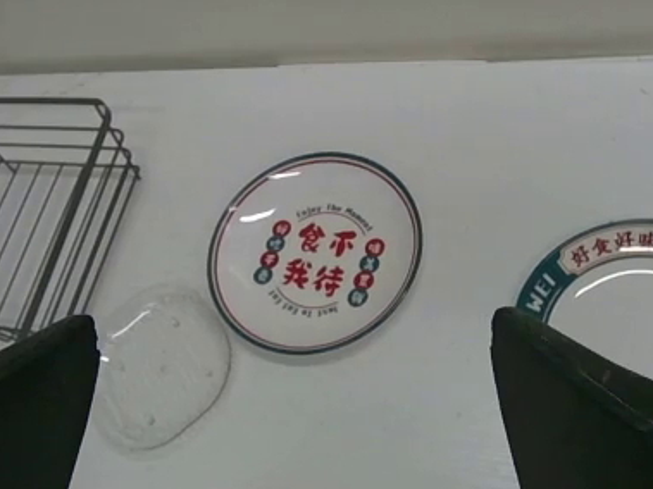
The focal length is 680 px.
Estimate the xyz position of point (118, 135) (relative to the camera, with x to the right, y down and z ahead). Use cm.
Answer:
(-23.1, -12.1, 74.9)

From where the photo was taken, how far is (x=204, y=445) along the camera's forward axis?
0.575 meters

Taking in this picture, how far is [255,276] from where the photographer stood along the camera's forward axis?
24.98 inches

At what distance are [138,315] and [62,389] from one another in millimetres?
540

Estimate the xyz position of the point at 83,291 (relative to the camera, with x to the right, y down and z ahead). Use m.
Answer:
(-0.244, 0.048, 0.681)

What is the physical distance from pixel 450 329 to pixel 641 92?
0.279 m

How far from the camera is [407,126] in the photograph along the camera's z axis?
0.663 metres

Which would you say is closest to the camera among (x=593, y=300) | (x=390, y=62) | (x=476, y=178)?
(x=593, y=300)

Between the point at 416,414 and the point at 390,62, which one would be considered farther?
the point at 390,62

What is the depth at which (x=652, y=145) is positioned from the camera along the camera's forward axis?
22.98 inches

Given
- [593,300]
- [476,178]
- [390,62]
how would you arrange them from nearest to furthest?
[593,300], [476,178], [390,62]

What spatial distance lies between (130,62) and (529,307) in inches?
21.65

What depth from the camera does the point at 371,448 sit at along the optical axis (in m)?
0.535

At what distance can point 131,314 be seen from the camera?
654mm

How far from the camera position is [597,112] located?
2.009ft

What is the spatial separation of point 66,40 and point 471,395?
614 millimetres

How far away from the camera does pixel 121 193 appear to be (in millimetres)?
726

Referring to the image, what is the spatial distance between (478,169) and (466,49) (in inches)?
5.30

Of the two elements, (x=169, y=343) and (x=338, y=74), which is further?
(x=338, y=74)

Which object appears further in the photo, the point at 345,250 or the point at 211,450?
the point at 345,250

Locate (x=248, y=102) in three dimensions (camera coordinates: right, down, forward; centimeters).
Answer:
(-8.4, -15.4, 73.5)

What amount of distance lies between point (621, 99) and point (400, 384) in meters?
0.325

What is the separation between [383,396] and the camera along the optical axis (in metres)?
0.551
